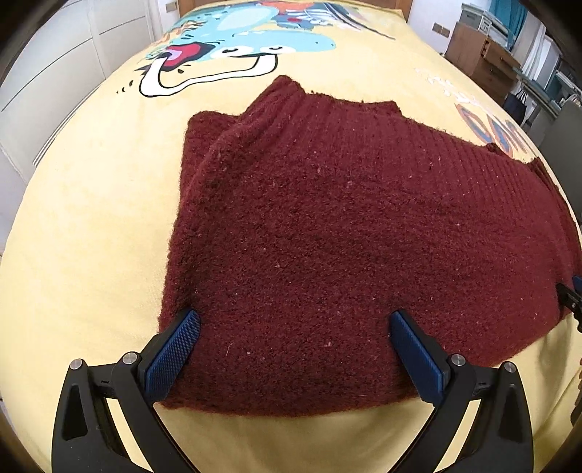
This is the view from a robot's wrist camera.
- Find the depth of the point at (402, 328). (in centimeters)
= 9.2
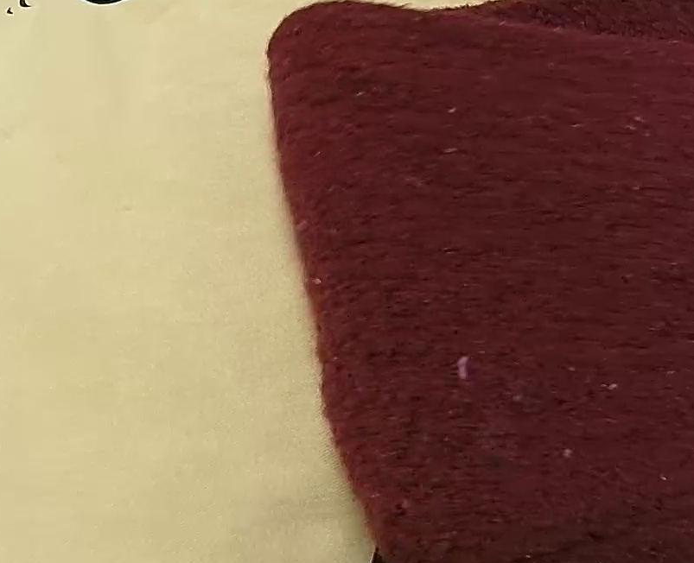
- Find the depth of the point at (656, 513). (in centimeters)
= 7.2
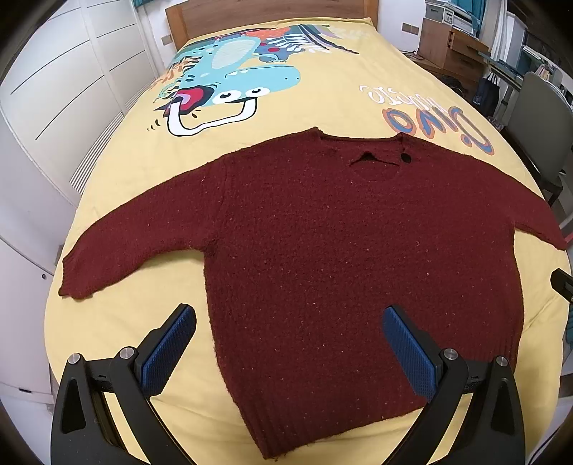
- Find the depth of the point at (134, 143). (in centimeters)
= 49.1
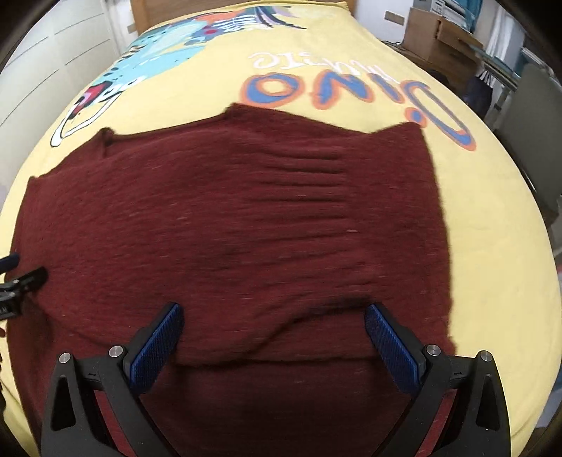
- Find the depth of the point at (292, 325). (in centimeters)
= 9.9
